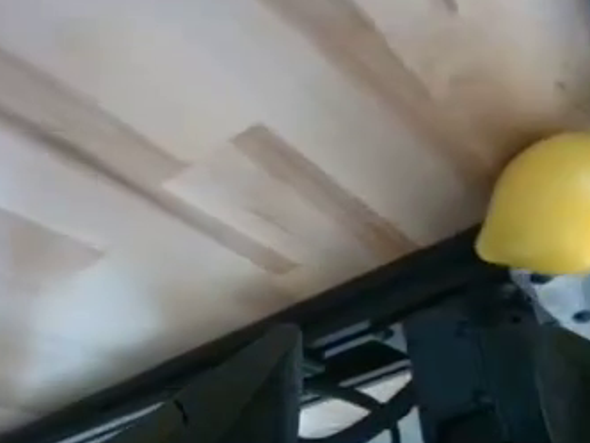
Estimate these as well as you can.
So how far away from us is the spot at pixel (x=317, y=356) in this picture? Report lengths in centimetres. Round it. ~26 centimetres.
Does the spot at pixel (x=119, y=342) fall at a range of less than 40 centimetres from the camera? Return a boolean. True
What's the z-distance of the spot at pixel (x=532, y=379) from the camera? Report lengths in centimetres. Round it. ~19 centimetres.
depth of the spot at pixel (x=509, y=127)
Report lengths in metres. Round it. ~0.17 metres.
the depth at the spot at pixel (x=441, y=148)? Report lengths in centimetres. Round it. ~18 centimetres.
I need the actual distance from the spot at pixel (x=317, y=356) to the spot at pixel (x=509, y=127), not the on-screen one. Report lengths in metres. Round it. ~0.14 metres.
